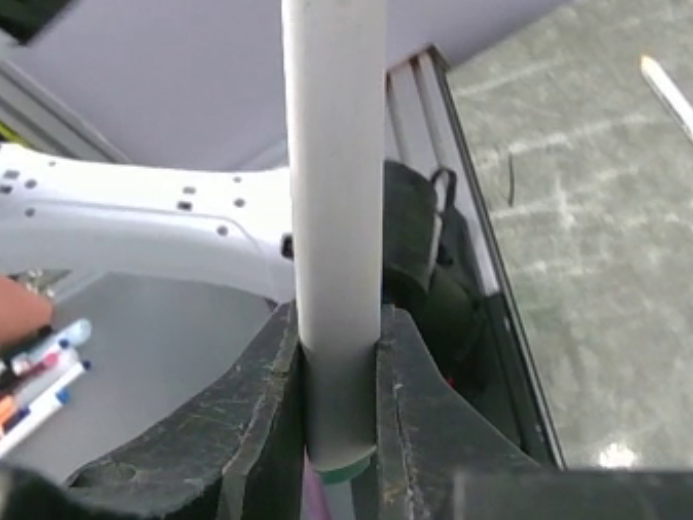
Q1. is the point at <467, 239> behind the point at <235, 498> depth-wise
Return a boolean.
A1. true

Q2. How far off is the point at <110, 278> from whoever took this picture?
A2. 817mm

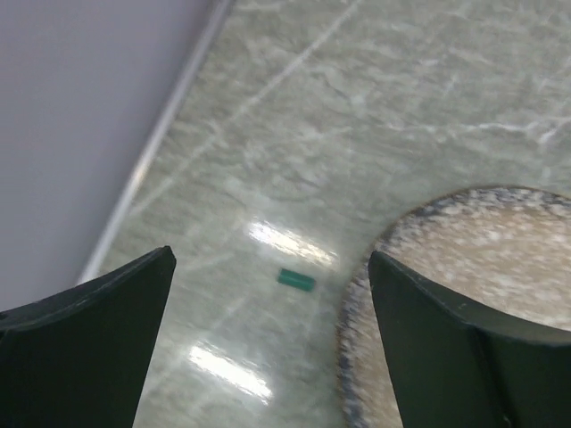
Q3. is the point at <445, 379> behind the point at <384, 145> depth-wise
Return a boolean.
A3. false

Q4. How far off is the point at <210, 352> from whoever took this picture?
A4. 296mm

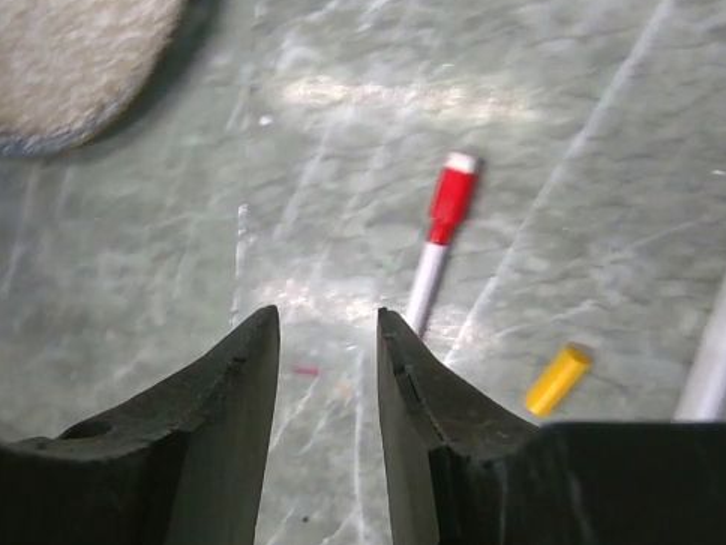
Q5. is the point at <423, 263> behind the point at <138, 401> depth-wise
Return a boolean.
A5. true

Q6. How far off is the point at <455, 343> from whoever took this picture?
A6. 273mm

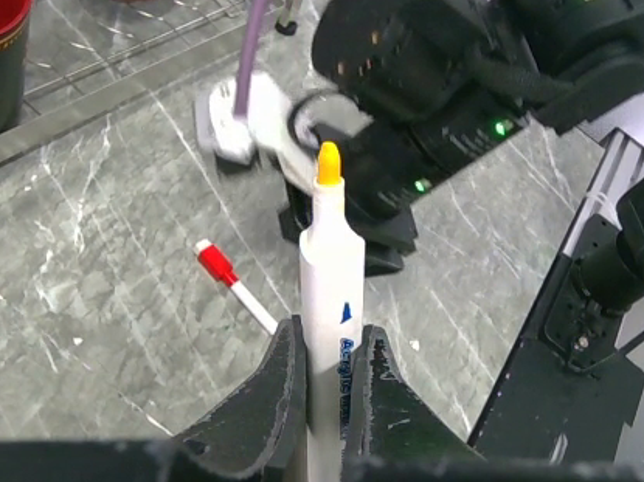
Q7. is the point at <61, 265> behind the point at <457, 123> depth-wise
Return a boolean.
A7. true

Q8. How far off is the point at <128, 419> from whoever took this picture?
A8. 375mm

